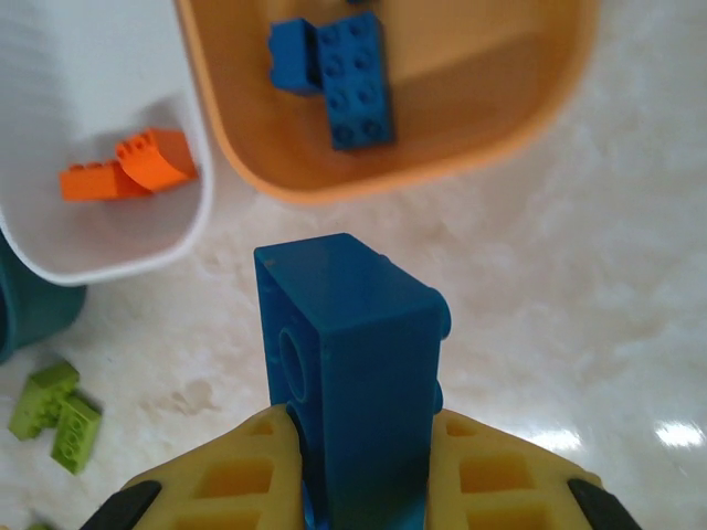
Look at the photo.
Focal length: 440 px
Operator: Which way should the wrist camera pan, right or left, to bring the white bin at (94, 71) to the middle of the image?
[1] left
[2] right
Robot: [1] left
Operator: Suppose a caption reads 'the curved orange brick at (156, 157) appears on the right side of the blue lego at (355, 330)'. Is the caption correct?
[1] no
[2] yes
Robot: [1] no
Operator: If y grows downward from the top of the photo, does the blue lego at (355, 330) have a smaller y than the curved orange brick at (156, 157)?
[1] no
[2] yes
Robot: [1] no
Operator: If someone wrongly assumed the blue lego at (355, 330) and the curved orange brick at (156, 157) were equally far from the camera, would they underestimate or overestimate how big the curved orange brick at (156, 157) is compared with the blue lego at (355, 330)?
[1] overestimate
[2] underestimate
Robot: [2] underestimate
